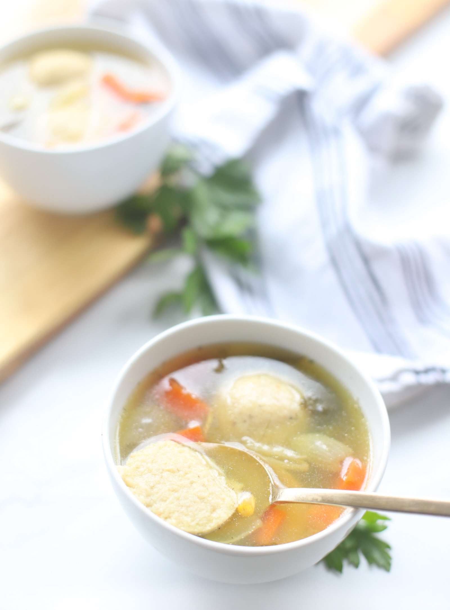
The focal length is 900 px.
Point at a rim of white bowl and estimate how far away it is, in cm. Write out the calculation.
Location: (223, 546)
Edges: (104, 417), (384, 468)
Apparent size = sqrt((384 - 104)^2 + (468 - 417)^2) = 285 px
True size ≈ 11.5 cm
Depth = focal length * true size / apparent size = 900 * 11.5 / 285 = 36.3 cm
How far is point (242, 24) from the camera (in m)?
0.620
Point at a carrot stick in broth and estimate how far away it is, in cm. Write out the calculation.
Location: (129, 92)
Edges: (101, 80), (159, 101)
Apparent size = sqrt((159 - 101)^2 + (101 - 80)^2) = 62 px
True size ≈ 3.7 cm
Depth = focal length * true size / apparent size = 900 * 3.7 / 62 = 53.7 cm
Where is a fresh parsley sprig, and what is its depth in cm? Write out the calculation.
Location: (196, 220)
Edges: (188, 311), (191, 152)
Apparent size = sqrt((191 - 188)^2 + (311 - 152)^2) = 159 px
True size ≈ 9.7 cm
Depth = focal length * true size / apparent size = 900 * 9.7 / 159 = 54.9 cm
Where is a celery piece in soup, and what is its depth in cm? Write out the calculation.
Location: (322, 450)
Edges: (291, 440), (347, 457)
Apparent size = sqrt((347 - 291)^2 + (457 - 440)^2) = 59 px
True size ≈ 2.6 cm
Depth = focal length * true size / apparent size = 900 * 2.6 / 59 = 39.7 cm
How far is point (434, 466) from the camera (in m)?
0.446
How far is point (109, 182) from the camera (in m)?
0.515
